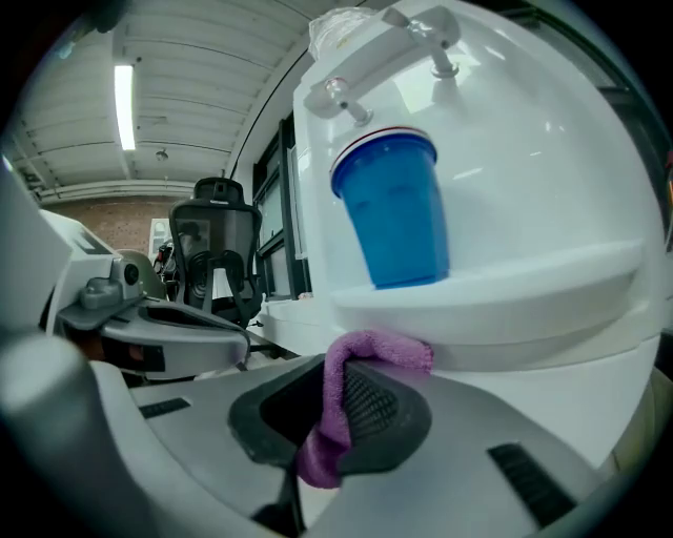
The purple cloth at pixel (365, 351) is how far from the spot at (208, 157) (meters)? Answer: 3.360 m
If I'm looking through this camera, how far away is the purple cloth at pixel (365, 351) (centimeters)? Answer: Approximately 9.2 cm.
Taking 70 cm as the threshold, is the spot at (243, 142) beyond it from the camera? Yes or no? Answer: yes
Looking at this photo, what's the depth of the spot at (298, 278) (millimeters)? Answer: The camera is 1349 mm from the spot at (298, 278).
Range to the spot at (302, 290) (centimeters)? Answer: I'd estimate 135.3 cm.
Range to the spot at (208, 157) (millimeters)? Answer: Roughly 1810 mm from the viewpoint.
